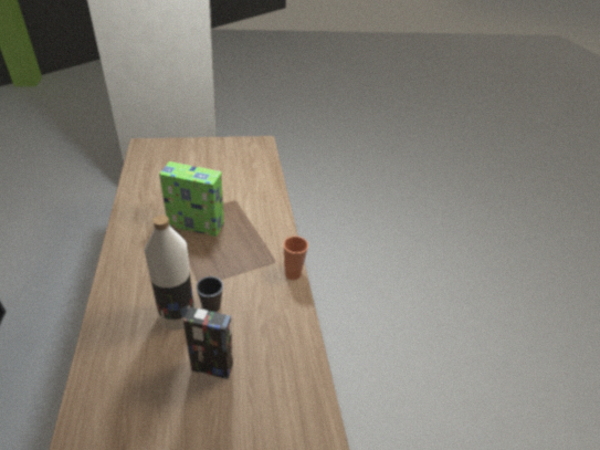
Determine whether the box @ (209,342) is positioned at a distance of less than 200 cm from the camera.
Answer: yep
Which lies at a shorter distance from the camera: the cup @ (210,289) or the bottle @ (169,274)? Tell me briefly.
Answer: The bottle is nearer.
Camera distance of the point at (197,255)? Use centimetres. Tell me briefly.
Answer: Roughly 122.2 cm from the viewpoint.
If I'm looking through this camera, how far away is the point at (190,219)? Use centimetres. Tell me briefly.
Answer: The depth is 126.7 cm.
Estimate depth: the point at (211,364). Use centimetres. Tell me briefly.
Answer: That's 91.2 cm.
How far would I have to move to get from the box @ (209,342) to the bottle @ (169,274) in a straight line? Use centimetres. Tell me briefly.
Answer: The distance is about 16.7 cm.
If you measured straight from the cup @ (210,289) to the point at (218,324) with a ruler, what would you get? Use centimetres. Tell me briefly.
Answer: Straight line: 26.4 cm.
